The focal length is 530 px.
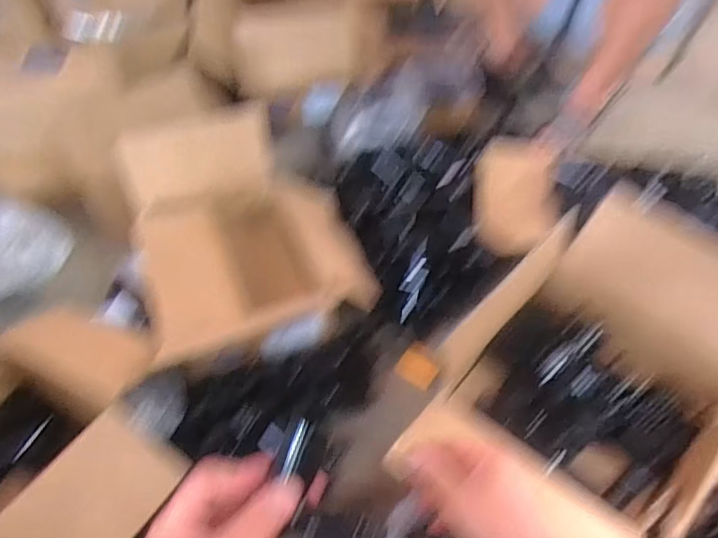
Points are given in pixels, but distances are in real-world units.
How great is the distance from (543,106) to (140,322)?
3.925 ft

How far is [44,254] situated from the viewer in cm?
97.1

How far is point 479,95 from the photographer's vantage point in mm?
1393

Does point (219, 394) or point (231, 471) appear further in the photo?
point (219, 394)

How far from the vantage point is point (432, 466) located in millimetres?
456

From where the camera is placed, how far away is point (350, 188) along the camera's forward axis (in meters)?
1.15

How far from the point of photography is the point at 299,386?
2.750ft

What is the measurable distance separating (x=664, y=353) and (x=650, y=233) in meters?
0.18

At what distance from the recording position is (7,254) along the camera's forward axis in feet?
3.25

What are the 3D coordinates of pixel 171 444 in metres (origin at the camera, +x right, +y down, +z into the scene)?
(-0.280, 0.263, 0.747)

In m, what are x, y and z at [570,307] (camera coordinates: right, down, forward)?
(0.337, 0.066, 0.870)

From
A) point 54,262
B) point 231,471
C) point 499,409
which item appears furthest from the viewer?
point 54,262

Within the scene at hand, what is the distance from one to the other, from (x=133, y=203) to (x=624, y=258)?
0.86 meters

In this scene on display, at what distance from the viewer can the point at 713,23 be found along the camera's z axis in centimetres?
180.7

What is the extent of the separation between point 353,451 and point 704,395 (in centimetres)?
53.3

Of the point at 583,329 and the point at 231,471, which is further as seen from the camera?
the point at 583,329

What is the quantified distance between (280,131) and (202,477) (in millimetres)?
1122

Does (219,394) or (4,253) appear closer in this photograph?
(219,394)

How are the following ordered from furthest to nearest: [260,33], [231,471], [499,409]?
1. [260,33]
2. [499,409]
3. [231,471]

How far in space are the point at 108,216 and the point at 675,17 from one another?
133.5 cm

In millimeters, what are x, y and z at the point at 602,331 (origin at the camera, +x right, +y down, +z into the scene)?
(377, 102, 843)

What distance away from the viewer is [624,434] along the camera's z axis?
78.4 cm

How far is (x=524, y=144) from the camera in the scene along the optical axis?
1.28m
